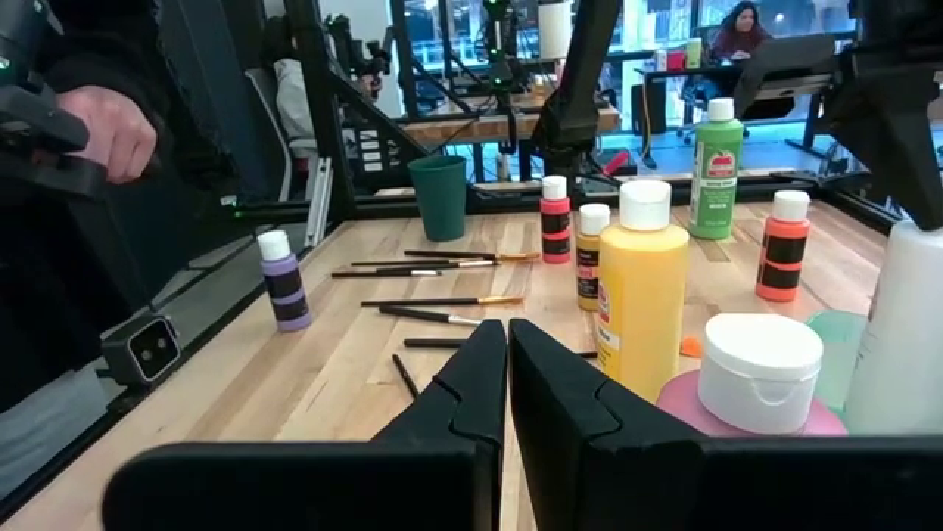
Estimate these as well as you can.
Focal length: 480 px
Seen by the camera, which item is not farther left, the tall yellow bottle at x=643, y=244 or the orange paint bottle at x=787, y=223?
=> the orange paint bottle
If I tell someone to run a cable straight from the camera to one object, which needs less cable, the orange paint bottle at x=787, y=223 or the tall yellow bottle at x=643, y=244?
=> the tall yellow bottle
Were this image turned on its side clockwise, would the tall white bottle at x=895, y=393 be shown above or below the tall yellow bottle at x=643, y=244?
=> below
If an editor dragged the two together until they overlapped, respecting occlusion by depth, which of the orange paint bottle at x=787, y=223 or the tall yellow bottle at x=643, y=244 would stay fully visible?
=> the tall yellow bottle
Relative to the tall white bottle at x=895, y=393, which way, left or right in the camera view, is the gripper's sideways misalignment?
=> left
